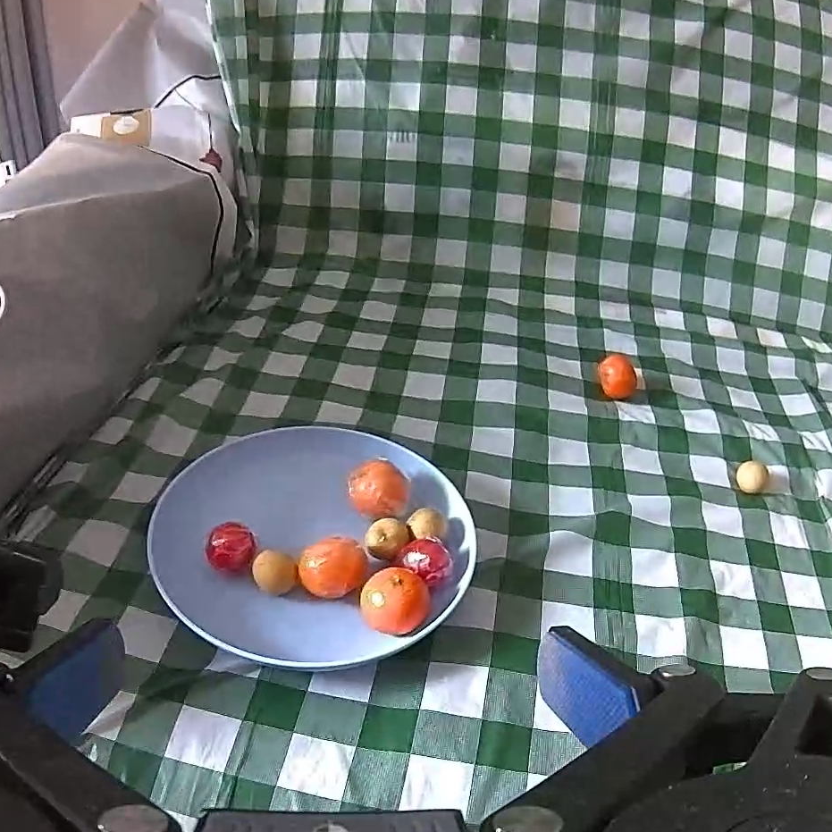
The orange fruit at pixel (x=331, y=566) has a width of 3.8 cm.
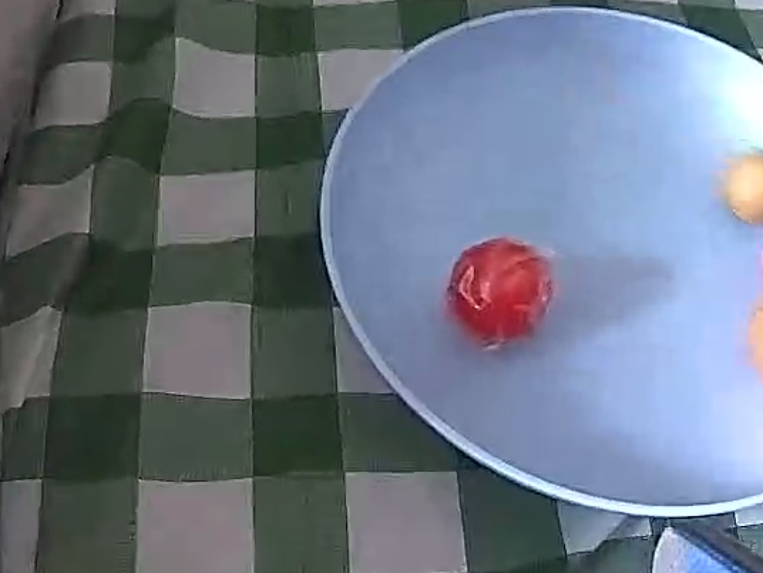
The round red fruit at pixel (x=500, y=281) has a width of 3.0 cm.
